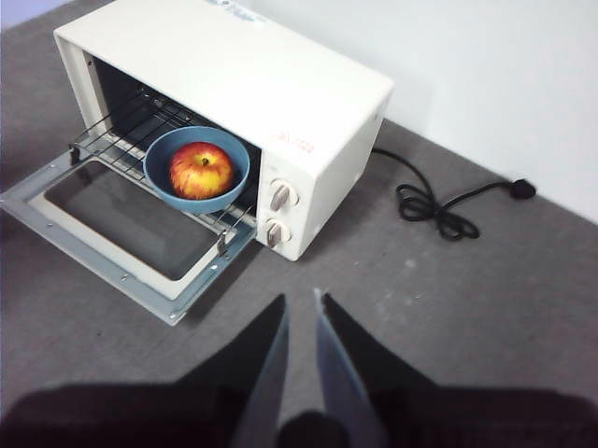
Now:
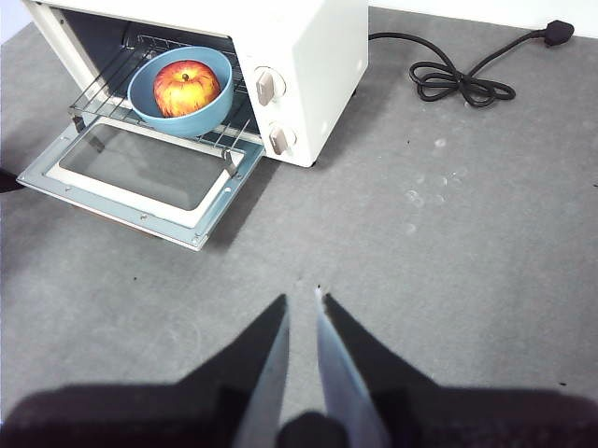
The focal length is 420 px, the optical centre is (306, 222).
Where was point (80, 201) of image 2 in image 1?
[61, 242]
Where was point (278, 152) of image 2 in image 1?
[272, 245]
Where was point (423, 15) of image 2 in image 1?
[415, 135]
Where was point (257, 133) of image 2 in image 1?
[253, 216]
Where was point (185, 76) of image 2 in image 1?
[205, 160]
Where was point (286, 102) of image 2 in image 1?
[294, 211]
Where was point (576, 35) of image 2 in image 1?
[536, 194]
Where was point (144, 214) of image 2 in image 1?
[125, 273]
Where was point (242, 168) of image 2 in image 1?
[232, 248]
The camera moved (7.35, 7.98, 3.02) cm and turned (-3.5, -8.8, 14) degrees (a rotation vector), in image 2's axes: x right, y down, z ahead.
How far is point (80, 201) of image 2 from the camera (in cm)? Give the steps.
In image 1: (61, 242)
Lens distortion: small
Without the rotation = (61, 242) rotated by (3.5, 8.8, -14) degrees = (149, 263)
Disparity in x = 149 - 80 = 69 px
Pixels from centre = 149 - 306 = -157 px
Depth = (focal length * move right - pixels from centre * move ahead) / disparity = (420 * 7.35 - (-157) * 3.02) / 69 = (3087 - (-474.14)) / 69 = 3561.14 / 69 = 51.6 cm
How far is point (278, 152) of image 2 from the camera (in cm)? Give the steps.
In image 1: (272, 245)
Lens distortion: small
Without the rotation = (272, 245) rotated by (3.5, 8.8, -14) degrees = (339, 219)
Disparity in y = 219 - 152 = 67 px
Pixels from centre = 219 - 222 = -3 px
Depth = (focal length * move down - pixels from centre * move ahead) / disparity = (420 * 7.98 - (-3) * 3.02) / 67 = (3351.6 - (-9.06)) / 67 = 3360.66 / 67 = 50.2 cm
